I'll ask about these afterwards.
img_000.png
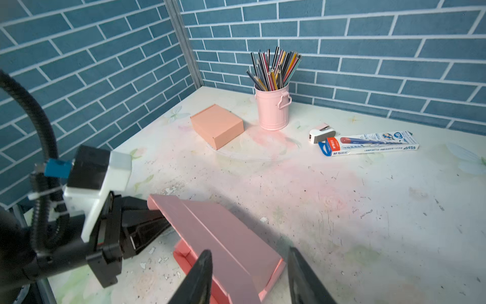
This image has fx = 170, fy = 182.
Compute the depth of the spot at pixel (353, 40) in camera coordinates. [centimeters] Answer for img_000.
Approximately 43.5 centimeters
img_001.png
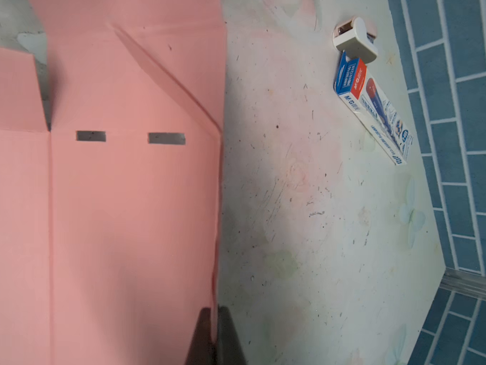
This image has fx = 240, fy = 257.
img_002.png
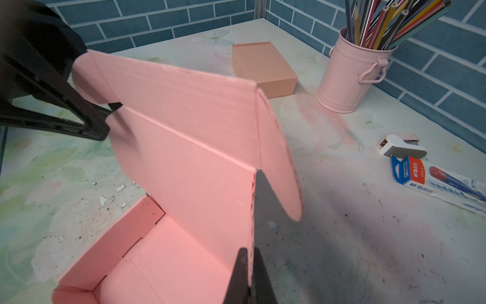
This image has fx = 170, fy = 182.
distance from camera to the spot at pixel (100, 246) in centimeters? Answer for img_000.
Approximately 17.8 centimeters
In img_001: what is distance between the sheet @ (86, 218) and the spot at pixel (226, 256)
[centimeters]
Approximately 13.2 centimeters
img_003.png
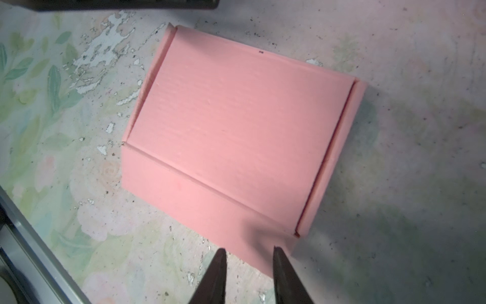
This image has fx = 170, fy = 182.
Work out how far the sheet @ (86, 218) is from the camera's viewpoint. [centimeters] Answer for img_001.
Approximately 11.6 centimeters
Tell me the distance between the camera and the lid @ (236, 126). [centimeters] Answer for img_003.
Approximately 12.0 centimeters
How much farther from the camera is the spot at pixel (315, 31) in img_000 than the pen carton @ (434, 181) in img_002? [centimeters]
20.5 centimeters
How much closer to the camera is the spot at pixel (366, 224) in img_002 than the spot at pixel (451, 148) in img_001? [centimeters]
25.9 centimeters
